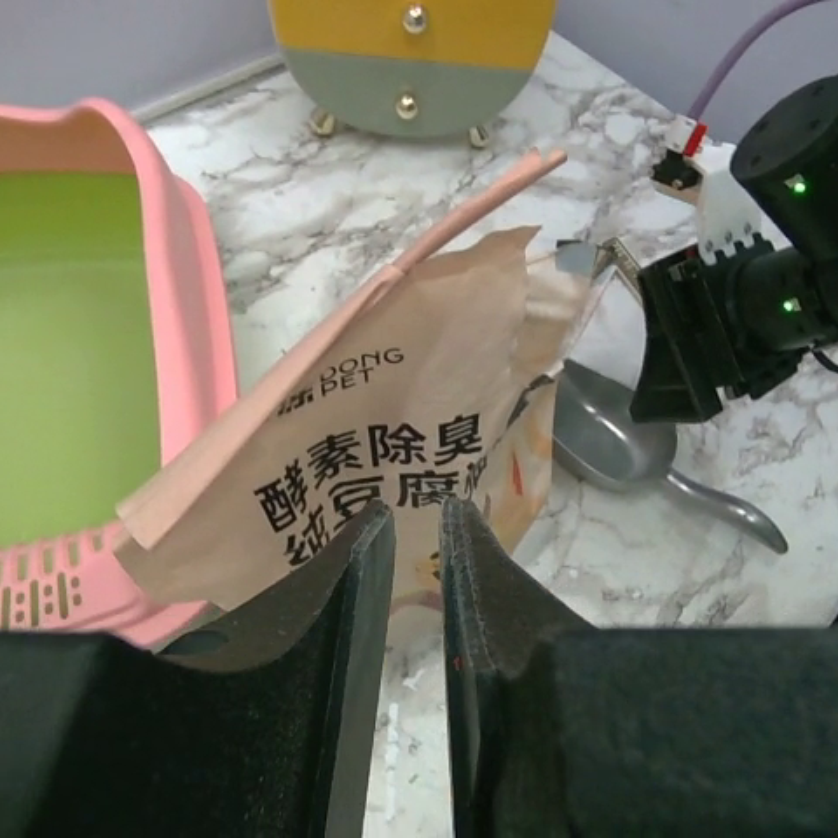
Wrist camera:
- To drag the handle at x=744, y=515 toward the centre of the photo, which way should it be pulled, left or right?
- left
- Quick one, camera's view: which side of the handle is closer to the gripper, right or left?
- left
